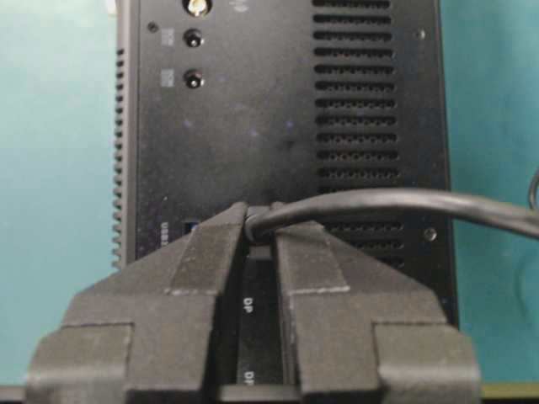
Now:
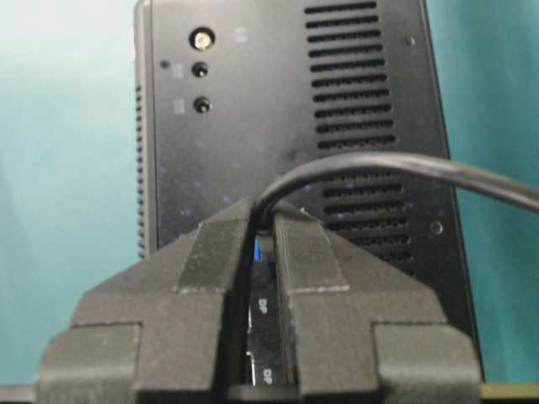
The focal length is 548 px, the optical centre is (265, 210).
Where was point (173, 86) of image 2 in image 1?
[161, 53]
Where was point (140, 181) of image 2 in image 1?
[118, 158]
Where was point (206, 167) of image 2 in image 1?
[194, 150]
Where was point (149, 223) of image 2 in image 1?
[127, 207]
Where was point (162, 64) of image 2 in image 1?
[150, 26]
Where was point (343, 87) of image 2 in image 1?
[346, 75]
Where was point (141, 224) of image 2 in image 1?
[118, 207]
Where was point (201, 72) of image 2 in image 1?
[194, 41]
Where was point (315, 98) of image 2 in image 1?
[316, 85]
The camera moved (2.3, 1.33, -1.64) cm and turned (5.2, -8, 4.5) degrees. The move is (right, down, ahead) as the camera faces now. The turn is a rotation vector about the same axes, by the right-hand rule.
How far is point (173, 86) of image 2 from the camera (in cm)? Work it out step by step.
Match in image 1: (161, 53)
Lens distortion: small
Without the rotation = (161, 53) rotated by (-5.2, 8, -4.5) degrees = (230, 113)
Shift in x = 230 - 173 = 57 px
Pixels from centre = 230 - 265 = -35 px
Depth = (focal length * move right - pixels from centre * move ahead) / shift = (548 * 2.3 - (-35) * (-1.64)) / 57 = (1260.4 - 57.4) / 57 = 1203 / 57 = 21.1 cm
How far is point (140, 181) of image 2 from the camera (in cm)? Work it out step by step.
Match in image 1: (118, 158)
Lens distortion: small
Without the rotation = (118, 158) rotated by (-5.2, 8, -4.5) degrees = (196, 217)
Shift in x = 196 - 140 = 56 px
Pixels from centre = 196 - 265 = -69 px
Depth = (focal length * move right - pixels from centre * move ahead) / shift = (548 * 2.3 - (-69) * (-1.64)) / 56 = (1260.4 - 113.16) / 56 = 1147.24 / 56 = 20.5 cm
